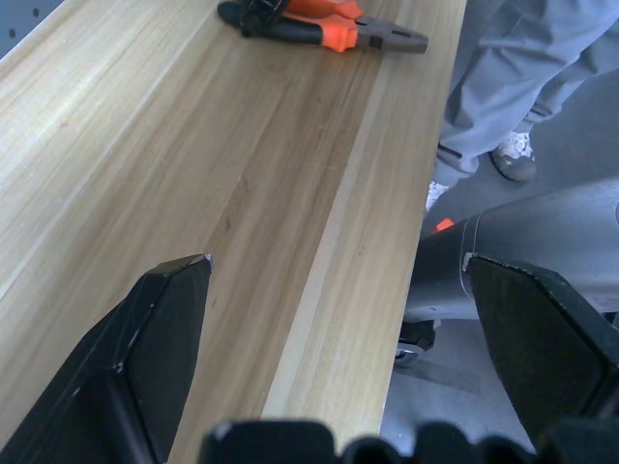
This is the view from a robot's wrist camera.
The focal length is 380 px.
[request] how far behind the surface at column 17, row 283, depth-wise, is the surface at column 26, row 85? Tell me briefly.
[reply] It's 5.1 cm farther away.
[request] How far back from the lens is the surface at column 211, row 226? Tell me briefly.
[reply] It's about 20.8 cm away.
[request] The surface at column 335, row 249 and the surface at column 523, row 361: which one is nearer to the camera? Tell me briefly.
[reply] the surface at column 523, row 361
[request] depth from camera for the surface at column 93, row 91
Tell me briefly.
[reply] Close to 23.8 cm.
[request] Give me the direct distance from the surface at column 26, row 85 to the surface at column 137, row 225. Tell me briefly.
[reply] Roughly 12.6 cm in a straight line.
[request] The surface at column 93, row 91 is how far from the surface at column 211, row 226? Tell me briefly.
[reply] roughly 12.4 cm
